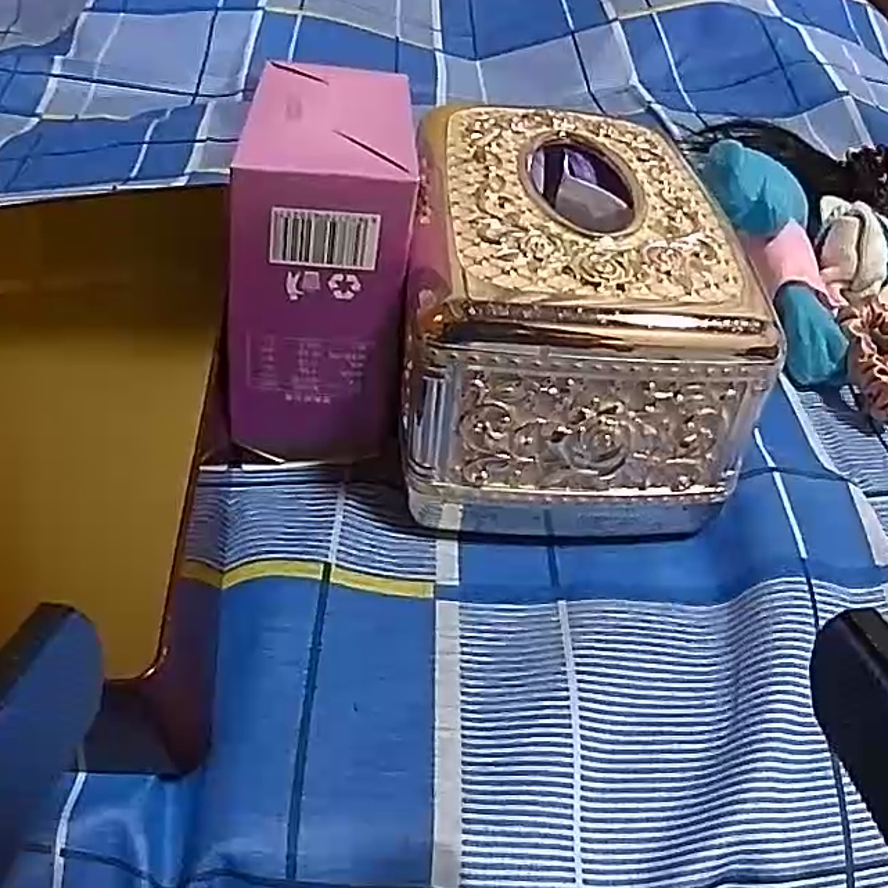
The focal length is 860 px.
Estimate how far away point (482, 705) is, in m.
0.25
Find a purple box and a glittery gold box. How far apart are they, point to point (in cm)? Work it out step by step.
Purple box: pixel (326, 175), depth ≈ 25.5 cm
Glittery gold box: pixel (596, 356), depth ≈ 25.2 cm
Gap in the image plane ≈ 9.8 cm
Depth gap = 25.5 - 25.2 = 0.3 cm
Straight-line distance = √(gap in the image plane² + depth gap²) = √(9.8² + 0.3²) = 9.8 cm
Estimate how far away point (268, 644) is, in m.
0.26
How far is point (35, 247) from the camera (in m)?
0.41
